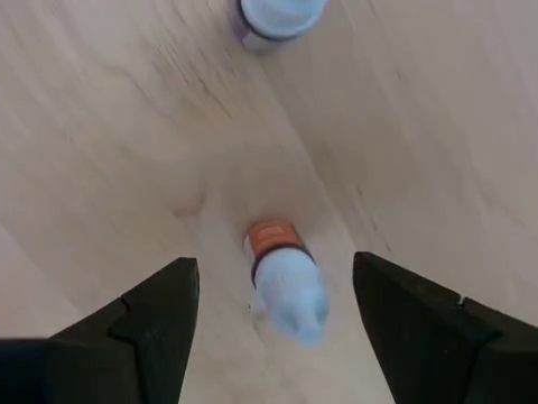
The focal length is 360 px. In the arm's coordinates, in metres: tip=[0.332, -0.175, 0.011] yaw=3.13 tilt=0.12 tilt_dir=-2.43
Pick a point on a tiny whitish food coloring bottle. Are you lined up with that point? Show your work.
Tiny whitish food coloring bottle: pixel (287, 276)
Where the gripper would land: (277, 265)
Offset right in the picture ≈ -0.001 m
Offset up in the picture ≈ 0.006 m, after correcting for the viewing angle (in raw pixels, the point is below the landing spot)
Picture right, in the arm's axes = (cos(yaw), sin(yaw)) = (cos(3.13), sin(3.13)) = (-1.000, 0.012)
Picture up, in the arm's axes = (-sin(yaw), cos(yaw)) = (-0.012, -1.000)
Move = offset right × picture right + offset up × picture up = -0.001 × (-1.000, 0.012) + 0.006 × (-0.012, -1.000) = (0.001, -0.006) m
Target = tip + move = (0.332, -0.175) + (0.001, -0.006) = (0.333, -0.181) m
Distance to move = √(0.001² + (-0.006)²) = 0.006 m
Lined up (within 0.02 m)? 0.006 < 0.02, so yes
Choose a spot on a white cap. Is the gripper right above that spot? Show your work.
White cap: pixel (281, 18)
Where the gripper would land: (277, 265)
Offset right in the picture ≈ -0.005 m
Offset up in the picture ≈ 0.063 m
Picture right, in the arm's axes = (cos(yaw), sin(yaw)) = (cos(3.13), sin(3.13)) = (-1.000, 0.012)
Picture up, in the arm's axes = (-sin(yaw), cos(yaw)) = (-0.012, -1.000)
Move = offset right × picture right + offset up × picture up = -0.005 × (-1.000, 0.012) + 0.063 × (-0.012, -1.000) = (0.004, -0.063) m
Target = tip + move = (0.332, -0.175) + (0.004, -0.063) = (0.336, -0.238) m
Distance to move = √(0.004² + (-0.063)²) = 0.063 m
Lined up (within 0.02 m)? 0.063 ≥ 0.02, so no
